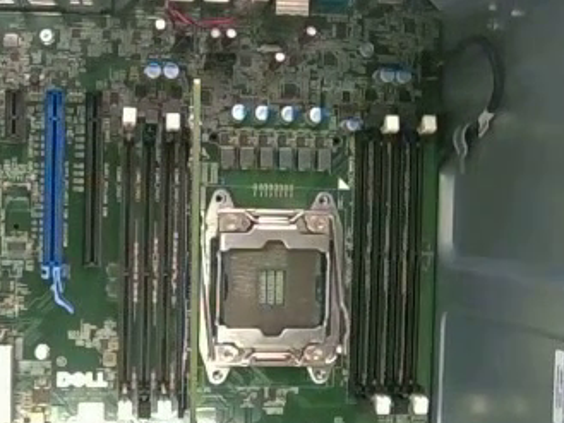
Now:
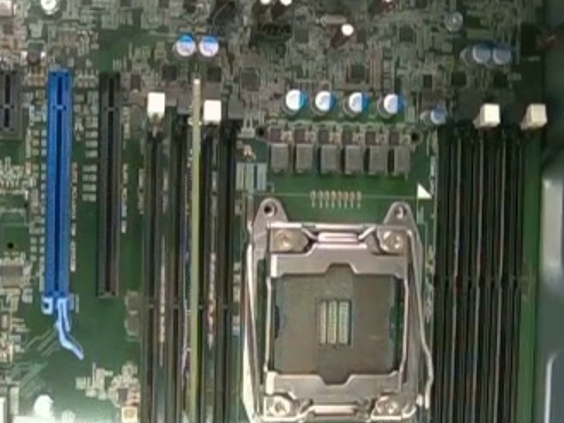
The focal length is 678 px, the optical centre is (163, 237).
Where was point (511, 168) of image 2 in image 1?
[413, 165]
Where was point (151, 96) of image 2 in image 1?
[125, 110]
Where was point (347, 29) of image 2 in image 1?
[279, 56]
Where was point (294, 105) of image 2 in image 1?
[238, 116]
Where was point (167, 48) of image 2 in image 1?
[139, 72]
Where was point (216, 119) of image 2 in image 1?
[177, 127]
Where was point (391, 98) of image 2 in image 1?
[315, 110]
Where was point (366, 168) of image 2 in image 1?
[296, 165]
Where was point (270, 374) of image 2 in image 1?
[220, 327]
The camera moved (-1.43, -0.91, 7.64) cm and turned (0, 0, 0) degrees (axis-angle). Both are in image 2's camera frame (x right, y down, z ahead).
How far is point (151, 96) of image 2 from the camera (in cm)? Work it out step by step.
Same point in image 1: (125, 110)
Lens distortion: small
Without the rotation = (125, 110) rotated by (0, 0, 0) degrees = (125, 110)
Disparity in x = 125 − 151 = -26 px
Pixels from centre = 125 − 163 = -38 px
Depth = (focal length × move right − pixels from centre × move ahead) ÷ disparity = (678 × (-1.43) − (-38) × 7.64) ÷ (-26) = (-969.54 − (-290.32)) ÷ (-26) = -679.22 ÷ (-26) = 26.1 cm
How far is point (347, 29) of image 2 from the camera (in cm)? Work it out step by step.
Same point in image 1: (279, 56)
Lens distortion: small
Without the rotation = (279, 56) rotated by (0, 0, 0) degrees = (279, 56)
Disparity in x = 279 − 347 = -68 px
Pixels from centre = 279 − 163 = 116 px
Depth = (focal length × move right − pixels from centre × move ahead) ÷ disparity = (678 × (-1.43) − 116 × 7.64) ÷ (-68) = (-969.54 − 886.24) ÷ (-68) = -1855.78 ÷ (-68) = 27.3 cm
